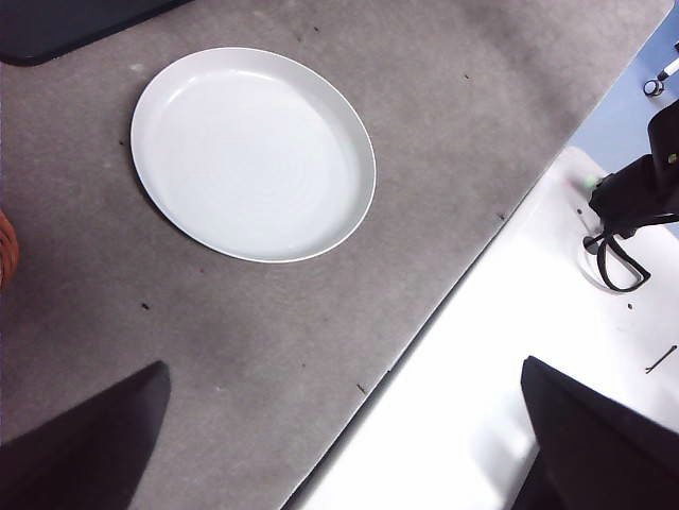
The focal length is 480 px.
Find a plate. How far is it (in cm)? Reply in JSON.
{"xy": [253, 154], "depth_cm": 38.1}
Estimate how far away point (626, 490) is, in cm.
8.2
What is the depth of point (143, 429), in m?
0.108
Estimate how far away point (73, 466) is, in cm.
8.6
